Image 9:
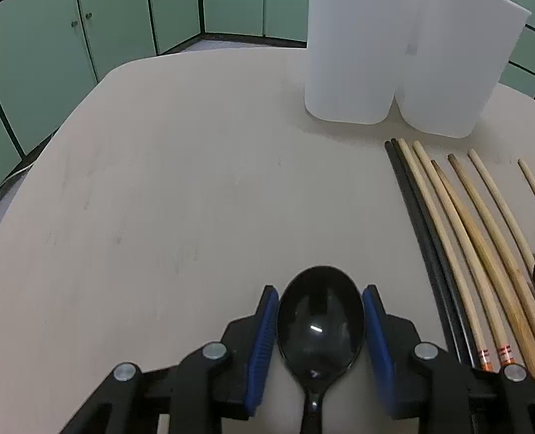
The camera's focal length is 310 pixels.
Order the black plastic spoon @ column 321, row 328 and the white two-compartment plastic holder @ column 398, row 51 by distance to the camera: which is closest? black plastic spoon
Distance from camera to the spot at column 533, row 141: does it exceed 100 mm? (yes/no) yes
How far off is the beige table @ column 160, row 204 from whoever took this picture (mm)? 172
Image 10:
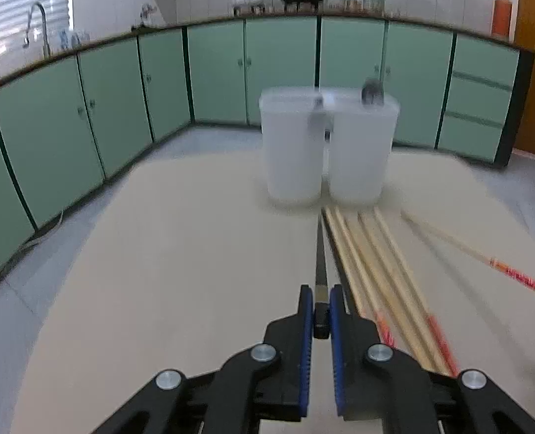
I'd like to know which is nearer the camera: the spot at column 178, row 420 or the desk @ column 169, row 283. spot at column 178, row 420
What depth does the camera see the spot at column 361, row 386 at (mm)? 62
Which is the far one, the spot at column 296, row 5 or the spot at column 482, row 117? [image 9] spot at column 296, row 5
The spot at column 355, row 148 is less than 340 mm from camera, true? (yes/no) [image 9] yes
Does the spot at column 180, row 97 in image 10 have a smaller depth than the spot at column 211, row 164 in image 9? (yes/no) no
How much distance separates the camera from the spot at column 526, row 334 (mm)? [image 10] 182
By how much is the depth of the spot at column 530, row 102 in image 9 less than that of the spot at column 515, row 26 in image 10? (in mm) 951
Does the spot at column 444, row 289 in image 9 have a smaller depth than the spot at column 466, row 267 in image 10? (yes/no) yes
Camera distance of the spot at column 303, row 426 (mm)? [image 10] 166
